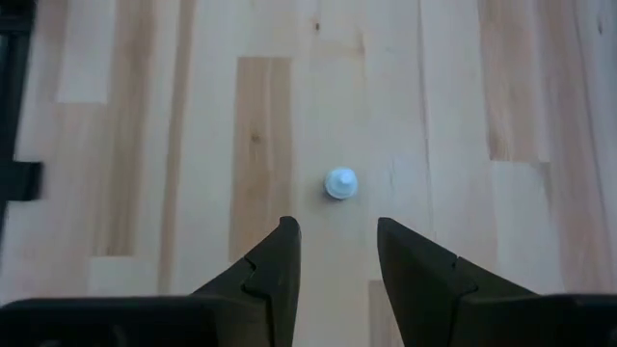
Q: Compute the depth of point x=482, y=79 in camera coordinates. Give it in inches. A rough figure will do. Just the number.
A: 9
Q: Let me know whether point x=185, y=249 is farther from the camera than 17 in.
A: no
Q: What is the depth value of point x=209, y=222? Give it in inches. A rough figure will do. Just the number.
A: 8
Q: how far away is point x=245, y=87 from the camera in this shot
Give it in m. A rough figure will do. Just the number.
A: 0.22
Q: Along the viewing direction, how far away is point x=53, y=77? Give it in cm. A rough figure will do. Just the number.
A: 21
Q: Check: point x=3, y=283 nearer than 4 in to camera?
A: no
